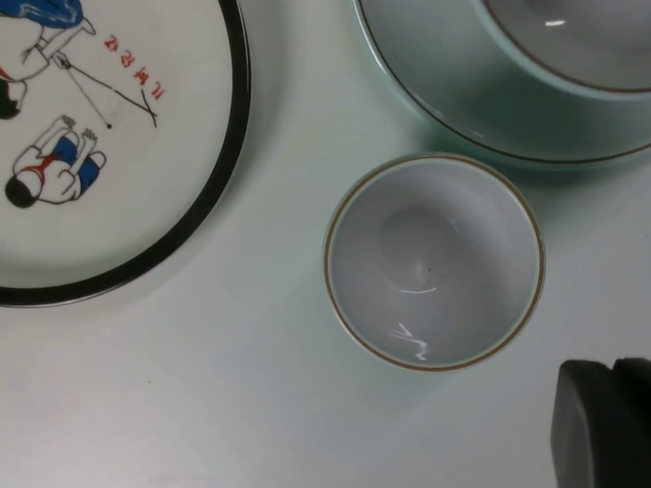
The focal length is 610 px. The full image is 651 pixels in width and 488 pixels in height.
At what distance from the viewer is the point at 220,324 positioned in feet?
0.911

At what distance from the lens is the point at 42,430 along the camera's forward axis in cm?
28.5

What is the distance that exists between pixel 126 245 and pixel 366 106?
12.0 centimetres

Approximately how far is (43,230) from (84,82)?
66 mm

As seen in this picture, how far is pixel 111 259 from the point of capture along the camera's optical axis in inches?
10.57

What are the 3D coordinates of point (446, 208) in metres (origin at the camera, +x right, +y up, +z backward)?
(0.053, 0.016, -0.265)

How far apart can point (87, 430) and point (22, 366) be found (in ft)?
0.132

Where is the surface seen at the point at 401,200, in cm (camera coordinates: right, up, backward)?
(3.3, 1.9, -26.3)

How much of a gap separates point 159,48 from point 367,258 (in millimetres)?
125

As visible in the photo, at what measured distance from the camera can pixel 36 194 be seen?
27.2cm

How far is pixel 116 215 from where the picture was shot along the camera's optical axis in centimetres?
27.0

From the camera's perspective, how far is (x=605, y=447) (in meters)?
0.086

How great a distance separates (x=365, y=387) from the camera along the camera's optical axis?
0.274 meters

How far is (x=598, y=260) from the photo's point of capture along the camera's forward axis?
266 mm

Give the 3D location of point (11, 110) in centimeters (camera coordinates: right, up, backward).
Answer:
(-13.3, 5.7, -27.2)

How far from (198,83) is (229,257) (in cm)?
7.5

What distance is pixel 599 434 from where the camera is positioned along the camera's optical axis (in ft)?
0.292

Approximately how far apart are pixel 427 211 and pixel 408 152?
2.7 centimetres
